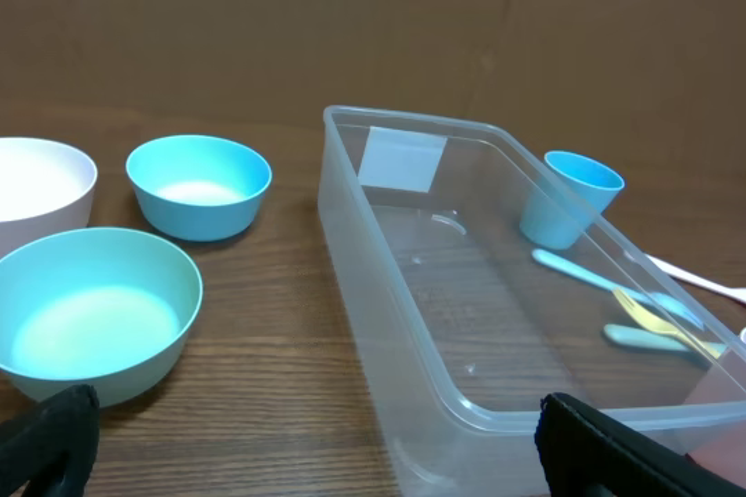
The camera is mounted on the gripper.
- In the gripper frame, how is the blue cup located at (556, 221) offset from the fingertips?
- Right: 18.5 centimeters, then down: 6.3 centimeters, then forward: 25.8 centimeters
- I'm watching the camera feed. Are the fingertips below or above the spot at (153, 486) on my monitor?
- Above
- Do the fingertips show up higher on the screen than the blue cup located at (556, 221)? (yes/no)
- No
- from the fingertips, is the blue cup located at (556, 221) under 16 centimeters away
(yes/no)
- No
